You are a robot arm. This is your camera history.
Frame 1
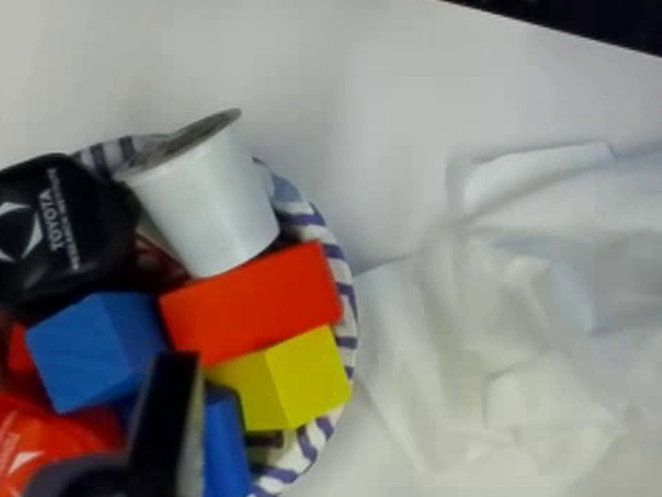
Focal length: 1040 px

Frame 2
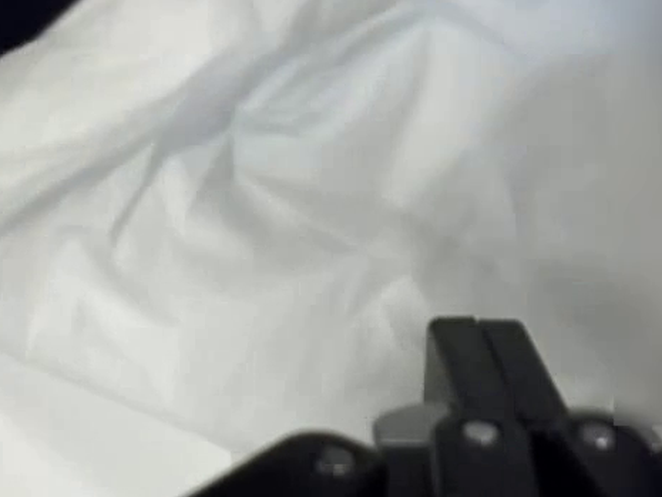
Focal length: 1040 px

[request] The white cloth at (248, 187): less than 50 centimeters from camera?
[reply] yes
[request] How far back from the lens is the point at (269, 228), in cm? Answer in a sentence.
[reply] In camera coordinates, the point at (269, 228) has a depth of 22.1 centimeters.
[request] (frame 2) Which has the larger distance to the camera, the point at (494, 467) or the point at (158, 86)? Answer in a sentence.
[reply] Between the point at (494, 467) and the point at (158, 86), the object deeper in the scene is the point at (158, 86).
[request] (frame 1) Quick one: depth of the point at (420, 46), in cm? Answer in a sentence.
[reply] The estimated depth of the point at (420, 46) from the camera is 43.1 centimeters.
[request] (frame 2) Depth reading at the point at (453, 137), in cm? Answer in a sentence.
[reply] The camera is separated from the point at (453, 137) by 21.9 centimeters.
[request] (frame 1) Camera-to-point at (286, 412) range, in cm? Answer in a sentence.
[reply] The distance from the camera to the point at (286, 412) is 35.9 centimeters.
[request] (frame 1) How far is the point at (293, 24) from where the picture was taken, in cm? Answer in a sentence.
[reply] From where the picture was taken, the point at (293, 24) is about 42.8 centimeters away.
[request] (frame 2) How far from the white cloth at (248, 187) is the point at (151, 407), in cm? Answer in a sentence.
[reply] The white cloth at (248, 187) lies at a distance from the point at (151, 407) of about 5.2 centimeters.
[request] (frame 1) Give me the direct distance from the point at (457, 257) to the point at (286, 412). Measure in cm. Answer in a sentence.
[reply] The straight-line distance between the point at (457, 257) and the point at (286, 412) is 9.9 centimeters.
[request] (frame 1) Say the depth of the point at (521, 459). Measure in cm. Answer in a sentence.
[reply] Along the camera's viewing axis, the point at (521, 459) is 42.0 centimeters out.
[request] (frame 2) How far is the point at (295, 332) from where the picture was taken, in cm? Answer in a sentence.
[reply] The distance from the camera to the point at (295, 332) comes out to 21.7 centimeters.
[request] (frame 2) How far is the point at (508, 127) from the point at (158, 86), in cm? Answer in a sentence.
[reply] The distance of the point at (508, 127) from the point at (158, 86) is about 7.9 centimeters.
